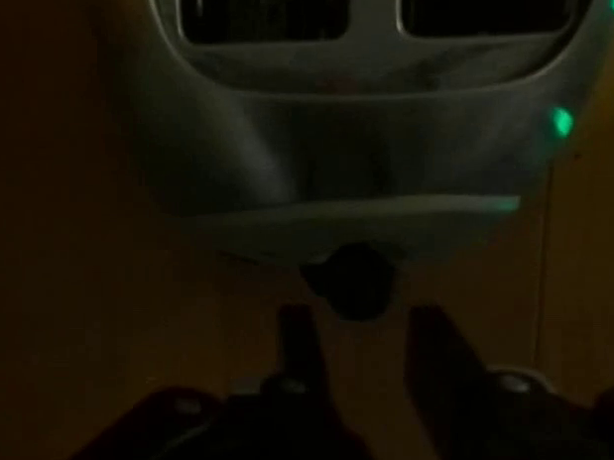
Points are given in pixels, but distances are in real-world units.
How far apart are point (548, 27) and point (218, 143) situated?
7.9cm

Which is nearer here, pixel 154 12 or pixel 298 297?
pixel 154 12

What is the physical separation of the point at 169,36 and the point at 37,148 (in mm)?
188

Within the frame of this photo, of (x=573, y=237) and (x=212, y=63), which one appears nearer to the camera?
(x=212, y=63)

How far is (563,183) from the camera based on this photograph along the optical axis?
349 mm

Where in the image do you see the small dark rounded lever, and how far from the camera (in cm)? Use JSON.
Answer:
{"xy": [356, 283], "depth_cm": 19.7}

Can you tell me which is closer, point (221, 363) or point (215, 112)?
point (215, 112)

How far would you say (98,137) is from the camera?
326 millimetres

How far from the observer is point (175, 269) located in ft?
1.102

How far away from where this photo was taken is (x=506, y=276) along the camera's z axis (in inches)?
13.82

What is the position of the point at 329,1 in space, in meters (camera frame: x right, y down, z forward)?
(0.005, -0.052, 0.169)

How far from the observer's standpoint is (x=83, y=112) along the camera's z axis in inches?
12.75

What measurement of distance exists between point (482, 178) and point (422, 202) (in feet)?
0.051

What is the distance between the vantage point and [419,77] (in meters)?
0.170

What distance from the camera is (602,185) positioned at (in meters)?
0.350

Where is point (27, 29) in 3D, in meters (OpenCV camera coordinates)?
(-0.125, -0.090, 0.318)

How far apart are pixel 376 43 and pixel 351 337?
202 millimetres

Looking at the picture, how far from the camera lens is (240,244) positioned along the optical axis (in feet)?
0.644
